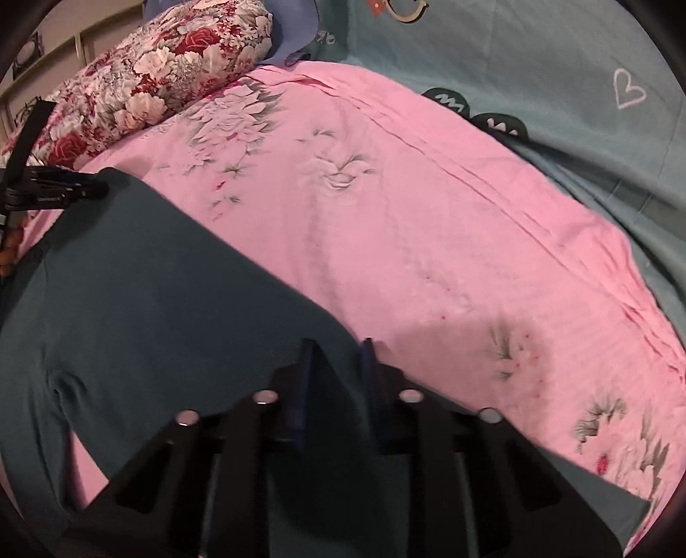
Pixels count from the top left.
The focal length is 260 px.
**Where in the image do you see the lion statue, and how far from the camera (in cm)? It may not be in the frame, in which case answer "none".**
none

**How far from the camera would you say point (477,195) is, in cm?**
19.7

**Locate a bed with one point. It may not be in the frame, in which case answer "none".**
(428,193)

